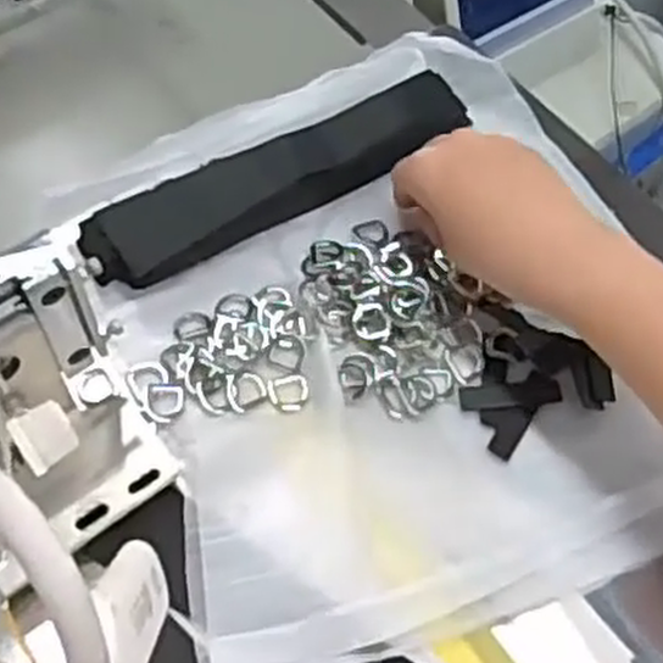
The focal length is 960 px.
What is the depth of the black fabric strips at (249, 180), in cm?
52.2
